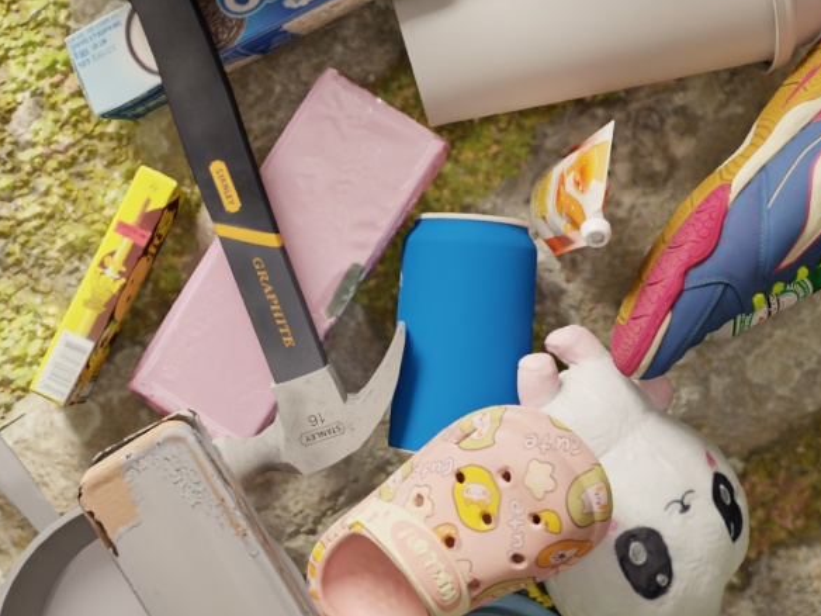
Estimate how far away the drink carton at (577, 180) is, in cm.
74.0
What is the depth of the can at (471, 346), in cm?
75.8
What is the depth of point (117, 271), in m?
0.772
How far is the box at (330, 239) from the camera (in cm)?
77.5
